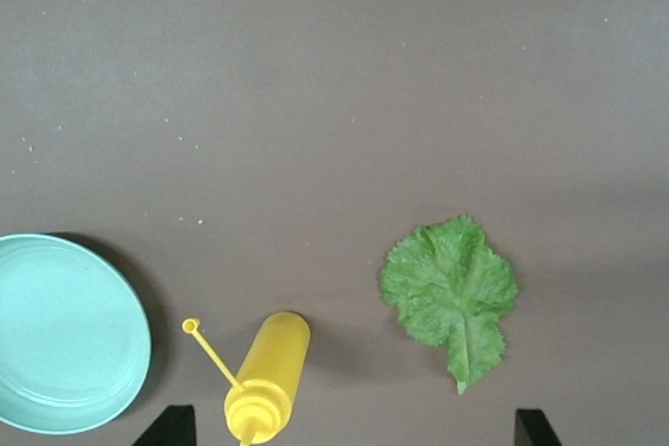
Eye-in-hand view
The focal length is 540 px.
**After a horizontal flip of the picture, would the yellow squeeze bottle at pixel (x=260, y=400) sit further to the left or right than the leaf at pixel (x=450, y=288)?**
right

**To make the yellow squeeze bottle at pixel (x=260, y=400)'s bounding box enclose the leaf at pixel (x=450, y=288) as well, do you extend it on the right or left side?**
right

